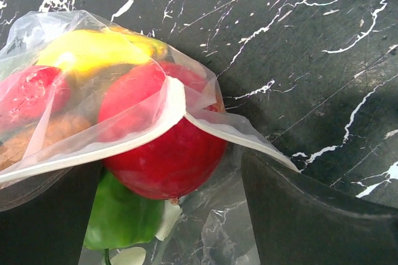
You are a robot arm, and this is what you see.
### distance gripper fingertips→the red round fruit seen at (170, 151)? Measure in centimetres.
Roughly 2.4 cm.

